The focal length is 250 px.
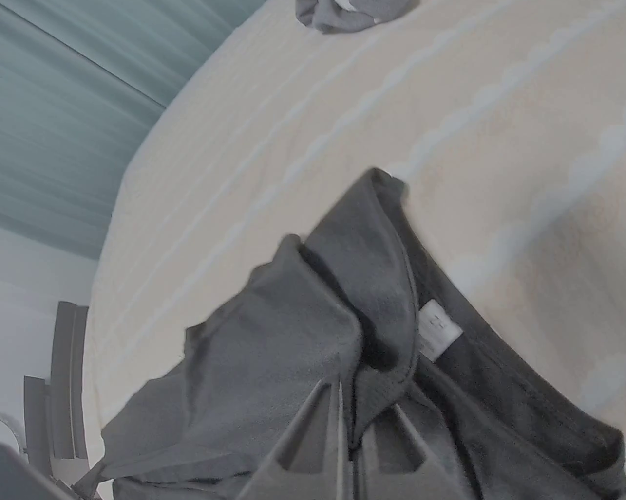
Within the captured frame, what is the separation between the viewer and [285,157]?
226 millimetres

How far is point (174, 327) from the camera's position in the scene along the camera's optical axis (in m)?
0.267

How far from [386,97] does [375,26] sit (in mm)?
140

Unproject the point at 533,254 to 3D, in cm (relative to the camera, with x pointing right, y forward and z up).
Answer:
(10.1, 9.0, -0.3)

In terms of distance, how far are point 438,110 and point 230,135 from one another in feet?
0.926

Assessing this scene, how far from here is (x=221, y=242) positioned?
0.816 ft

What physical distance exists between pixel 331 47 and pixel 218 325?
0.323 meters

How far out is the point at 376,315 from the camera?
4.38 inches

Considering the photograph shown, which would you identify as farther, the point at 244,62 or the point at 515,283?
the point at 244,62

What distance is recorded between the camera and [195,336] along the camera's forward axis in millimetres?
210

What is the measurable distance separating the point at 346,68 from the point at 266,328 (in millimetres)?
247

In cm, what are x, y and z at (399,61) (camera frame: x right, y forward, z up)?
(7.0, 17.7, 16.3)

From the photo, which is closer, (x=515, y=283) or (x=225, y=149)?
(x=515, y=283)

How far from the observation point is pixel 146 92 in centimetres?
112.0

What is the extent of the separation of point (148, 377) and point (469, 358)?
1.216 ft

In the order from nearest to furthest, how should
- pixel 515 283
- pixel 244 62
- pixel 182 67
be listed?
pixel 515 283
pixel 244 62
pixel 182 67

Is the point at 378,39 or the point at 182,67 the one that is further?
the point at 182,67

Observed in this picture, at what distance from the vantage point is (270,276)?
16.7cm

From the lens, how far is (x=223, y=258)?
0.781 ft

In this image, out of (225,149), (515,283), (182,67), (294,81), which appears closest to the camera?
(515,283)

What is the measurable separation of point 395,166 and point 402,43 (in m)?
0.145

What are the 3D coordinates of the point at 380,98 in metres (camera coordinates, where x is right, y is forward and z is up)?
(0.051, 0.176, 0.121)

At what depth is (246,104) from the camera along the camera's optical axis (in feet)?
1.108
